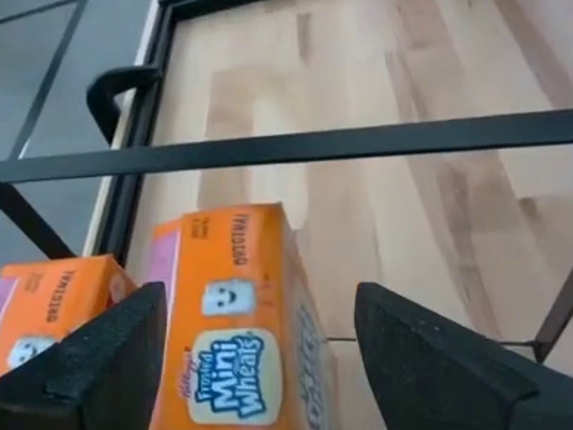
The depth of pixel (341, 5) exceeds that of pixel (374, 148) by 37.2cm.
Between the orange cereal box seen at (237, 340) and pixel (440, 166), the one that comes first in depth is the orange cereal box seen at (237, 340).
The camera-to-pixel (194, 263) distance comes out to 13.2cm.
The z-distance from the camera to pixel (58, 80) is 218.4cm.
